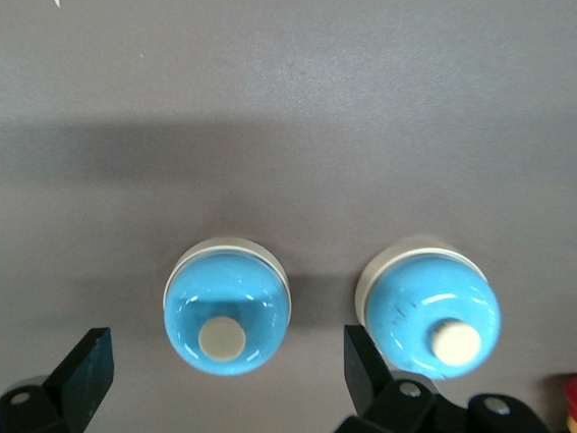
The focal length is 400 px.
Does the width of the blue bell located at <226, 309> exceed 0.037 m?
yes
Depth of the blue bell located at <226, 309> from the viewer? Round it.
roughly 0.17 m
